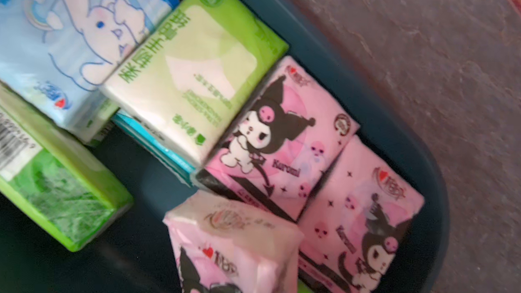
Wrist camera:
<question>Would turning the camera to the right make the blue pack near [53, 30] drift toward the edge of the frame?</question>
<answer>yes</answer>
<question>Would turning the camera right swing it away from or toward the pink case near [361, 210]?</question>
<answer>toward</answer>
